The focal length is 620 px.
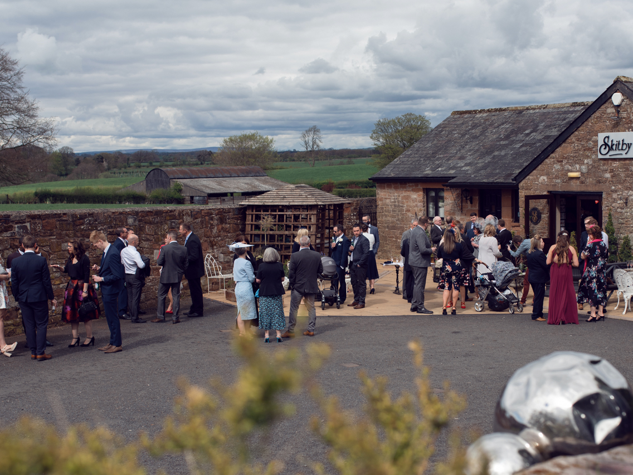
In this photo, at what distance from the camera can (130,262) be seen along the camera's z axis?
38.6ft

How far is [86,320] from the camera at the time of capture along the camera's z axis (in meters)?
9.94

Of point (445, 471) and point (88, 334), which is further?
point (88, 334)

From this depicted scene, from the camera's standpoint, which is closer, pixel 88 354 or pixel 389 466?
pixel 389 466

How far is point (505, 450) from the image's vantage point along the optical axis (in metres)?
2.43

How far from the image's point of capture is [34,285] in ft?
30.3

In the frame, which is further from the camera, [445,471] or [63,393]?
[63,393]

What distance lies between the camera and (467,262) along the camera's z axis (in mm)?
11788

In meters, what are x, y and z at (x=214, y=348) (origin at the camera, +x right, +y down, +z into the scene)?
(-1.50, 1.65, 9.39)

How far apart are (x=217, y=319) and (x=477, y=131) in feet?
49.2

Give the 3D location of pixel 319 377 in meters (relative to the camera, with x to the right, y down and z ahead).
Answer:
(0.04, 1.70, 7.61)

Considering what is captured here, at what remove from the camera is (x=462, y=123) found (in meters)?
24.6

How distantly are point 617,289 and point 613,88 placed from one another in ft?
17.2

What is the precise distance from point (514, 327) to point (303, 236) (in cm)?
391

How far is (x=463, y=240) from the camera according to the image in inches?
469

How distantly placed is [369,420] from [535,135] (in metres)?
20.5

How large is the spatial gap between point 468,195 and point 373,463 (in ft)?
64.4

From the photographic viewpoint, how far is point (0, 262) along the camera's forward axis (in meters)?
10.4

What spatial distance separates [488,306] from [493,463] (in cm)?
1024

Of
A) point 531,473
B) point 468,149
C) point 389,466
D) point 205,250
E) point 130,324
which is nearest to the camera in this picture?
point 389,466

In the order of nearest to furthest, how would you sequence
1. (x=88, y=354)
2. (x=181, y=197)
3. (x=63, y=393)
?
1. (x=63, y=393)
2. (x=88, y=354)
3. (x=181, y=197)

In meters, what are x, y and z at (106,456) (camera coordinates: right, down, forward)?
(-0.58, 0.60, 1.78)

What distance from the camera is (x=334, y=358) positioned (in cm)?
863
